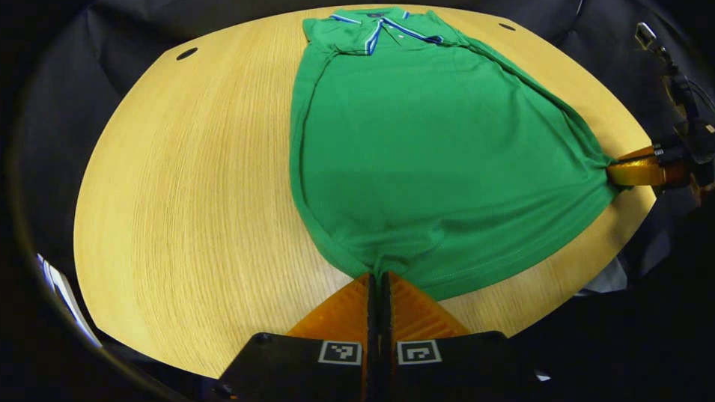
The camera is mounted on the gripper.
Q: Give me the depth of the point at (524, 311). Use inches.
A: It's 4.9 inches away.
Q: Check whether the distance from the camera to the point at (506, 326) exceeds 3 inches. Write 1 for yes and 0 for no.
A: 1
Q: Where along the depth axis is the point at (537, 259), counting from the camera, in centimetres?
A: I'd say 14.1 centimetres.
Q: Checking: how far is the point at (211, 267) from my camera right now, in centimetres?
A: Its depth is about 14.6 centimetres.
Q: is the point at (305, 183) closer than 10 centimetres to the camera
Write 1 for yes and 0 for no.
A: 0
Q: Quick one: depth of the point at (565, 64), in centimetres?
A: The depth is 30.5 centimetres.
